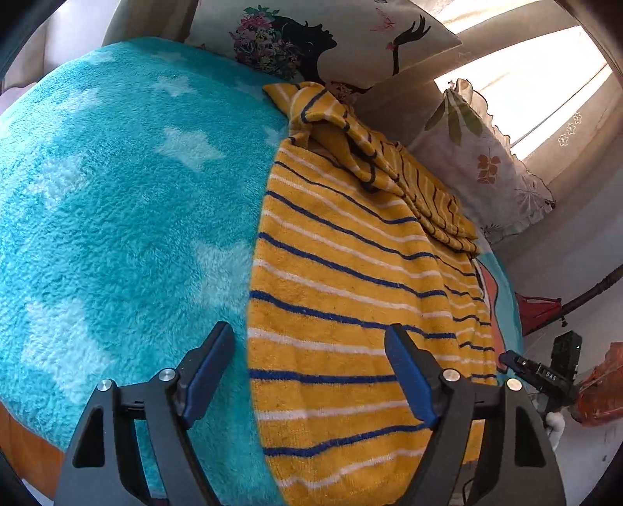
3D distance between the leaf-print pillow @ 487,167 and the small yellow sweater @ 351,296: 0.455 meters
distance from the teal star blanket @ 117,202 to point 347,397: 0.182 meters
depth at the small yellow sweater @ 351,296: 0.167 meters
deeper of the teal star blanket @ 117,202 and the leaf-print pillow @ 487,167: The leaf-print pillow
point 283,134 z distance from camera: 0.231 meters
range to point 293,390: 0.107 meters
